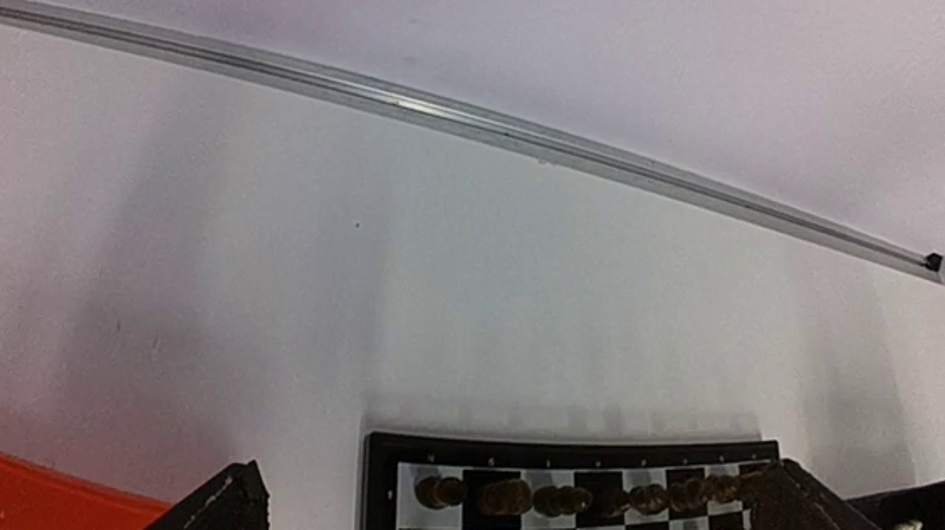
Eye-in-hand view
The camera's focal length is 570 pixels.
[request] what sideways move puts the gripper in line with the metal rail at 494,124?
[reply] left by 0.5 inches
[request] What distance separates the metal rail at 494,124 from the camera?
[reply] 16.7 inches
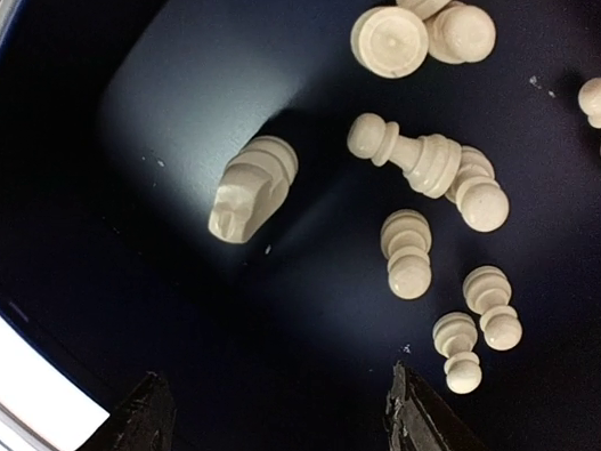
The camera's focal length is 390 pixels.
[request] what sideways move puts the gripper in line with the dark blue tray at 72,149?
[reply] left by 2.8 inches
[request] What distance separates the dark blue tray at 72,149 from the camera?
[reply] 4.8 inches
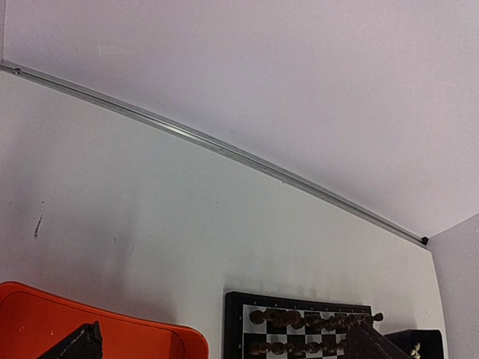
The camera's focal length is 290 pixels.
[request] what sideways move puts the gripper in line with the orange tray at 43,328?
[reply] left by 6.3 inches
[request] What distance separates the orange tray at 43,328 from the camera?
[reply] 8.0 inches
